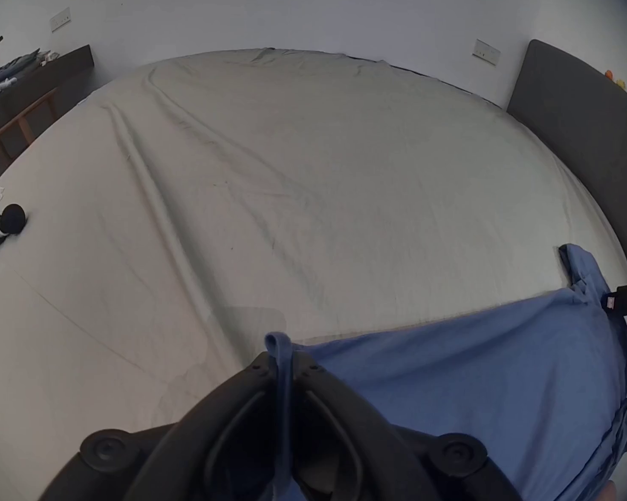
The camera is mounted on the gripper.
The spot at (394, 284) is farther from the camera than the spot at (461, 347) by 3.9cm.
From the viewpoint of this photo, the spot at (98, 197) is 21.6cm away.
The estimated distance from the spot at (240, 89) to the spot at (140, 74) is 63.9cm.
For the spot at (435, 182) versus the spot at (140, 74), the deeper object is the spot at (140, 74).
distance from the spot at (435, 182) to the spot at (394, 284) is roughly 18.7cm
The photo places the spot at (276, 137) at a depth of 31.5cm.
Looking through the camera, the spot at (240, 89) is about 44.7cm away.
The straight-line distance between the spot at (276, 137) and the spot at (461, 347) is 32.7cm.
